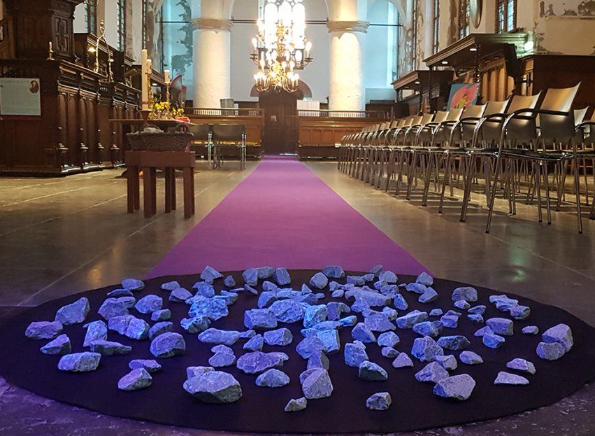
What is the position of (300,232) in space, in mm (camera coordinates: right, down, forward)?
(20, 84, 3687)

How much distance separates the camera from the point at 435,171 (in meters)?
6.13

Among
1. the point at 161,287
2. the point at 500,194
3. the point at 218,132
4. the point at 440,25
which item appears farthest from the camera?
the point at 440,25

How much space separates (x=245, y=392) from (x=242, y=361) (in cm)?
13

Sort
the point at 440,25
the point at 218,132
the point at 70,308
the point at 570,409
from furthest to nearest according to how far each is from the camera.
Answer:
the point at 440,25 → the point at 218,132 → the point at 70,308 → the point at 570,409

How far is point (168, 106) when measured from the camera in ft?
27.1

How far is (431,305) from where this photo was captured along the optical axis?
1.96 metres

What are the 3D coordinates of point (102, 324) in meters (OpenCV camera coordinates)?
(-0.49, 0.27, 1.61)

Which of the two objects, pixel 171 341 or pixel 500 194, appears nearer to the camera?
pixel 171 341

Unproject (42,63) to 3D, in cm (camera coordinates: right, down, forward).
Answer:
(-360, -218, 911)

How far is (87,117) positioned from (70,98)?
0.80 metres

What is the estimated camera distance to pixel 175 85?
15.1 metres

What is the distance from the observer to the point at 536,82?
10.8m

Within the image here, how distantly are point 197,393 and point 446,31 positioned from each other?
16556mm

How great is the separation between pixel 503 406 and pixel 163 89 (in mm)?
18228

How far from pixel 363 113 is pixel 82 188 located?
15.2 m

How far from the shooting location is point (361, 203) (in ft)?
18.1

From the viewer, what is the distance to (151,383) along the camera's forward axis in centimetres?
128

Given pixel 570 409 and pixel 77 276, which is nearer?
pixel 570 409

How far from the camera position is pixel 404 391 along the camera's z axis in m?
1.25

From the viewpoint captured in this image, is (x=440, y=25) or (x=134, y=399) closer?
(x=134, y=399)

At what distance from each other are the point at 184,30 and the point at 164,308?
25395 millimetres

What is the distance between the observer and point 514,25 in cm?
1183
